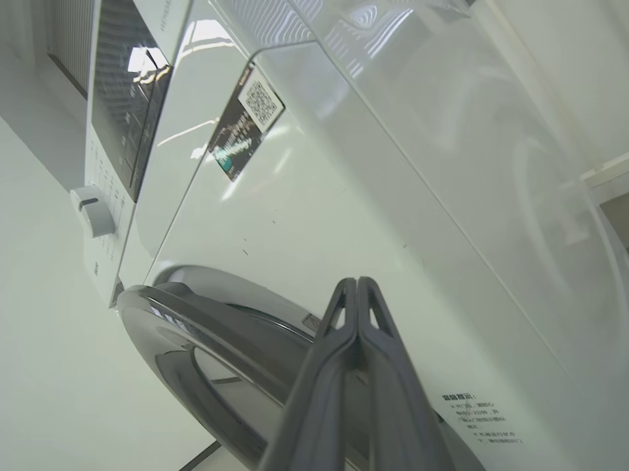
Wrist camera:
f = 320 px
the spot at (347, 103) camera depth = 6.7 in
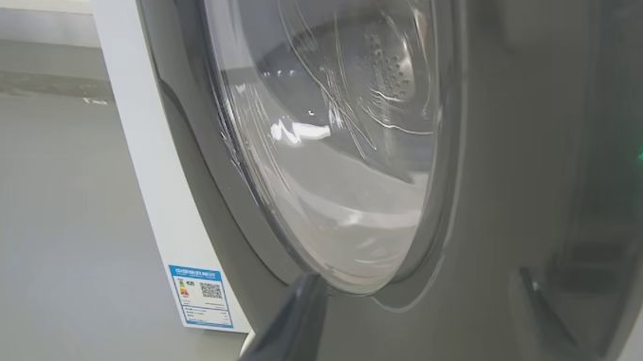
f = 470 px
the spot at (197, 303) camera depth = 25.7 in
